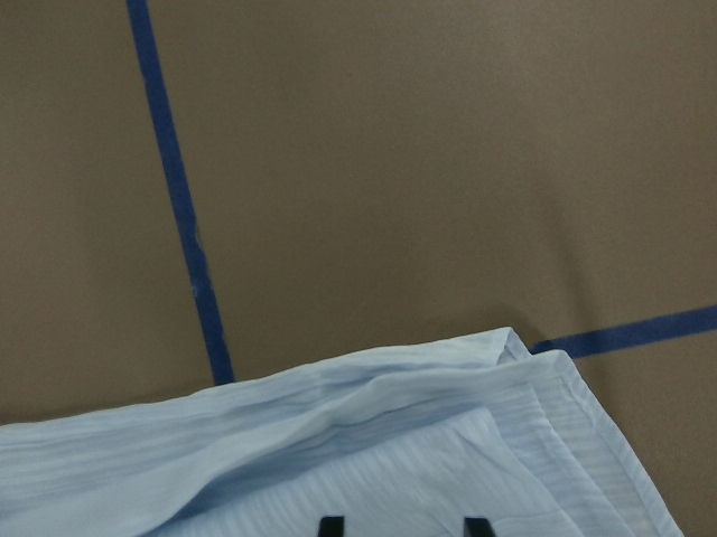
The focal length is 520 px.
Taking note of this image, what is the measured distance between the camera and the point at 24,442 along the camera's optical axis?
0.773 feet

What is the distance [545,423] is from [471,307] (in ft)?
0.182

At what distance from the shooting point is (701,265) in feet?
0.674

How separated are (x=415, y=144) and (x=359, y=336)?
8.6cm

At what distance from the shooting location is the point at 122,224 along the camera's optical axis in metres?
0.239

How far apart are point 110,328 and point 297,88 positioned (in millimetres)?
138

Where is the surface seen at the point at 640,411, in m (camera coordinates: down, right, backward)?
(0.058, 0.113, -0.208)

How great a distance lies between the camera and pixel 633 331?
0.209m

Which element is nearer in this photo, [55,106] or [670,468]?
[670,468]

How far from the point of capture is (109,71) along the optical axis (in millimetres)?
241

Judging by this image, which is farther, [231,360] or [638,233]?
[231,360]

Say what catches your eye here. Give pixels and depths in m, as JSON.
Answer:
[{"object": "flat cloth", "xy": [335, 448], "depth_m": 0.219}]

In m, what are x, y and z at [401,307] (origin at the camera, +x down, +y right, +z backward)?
(0.017, 0.018, -0.223)

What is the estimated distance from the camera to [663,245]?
8.17 inches

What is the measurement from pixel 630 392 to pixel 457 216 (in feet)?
0.326

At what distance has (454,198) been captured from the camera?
0.220 m

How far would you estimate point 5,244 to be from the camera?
0.246 m
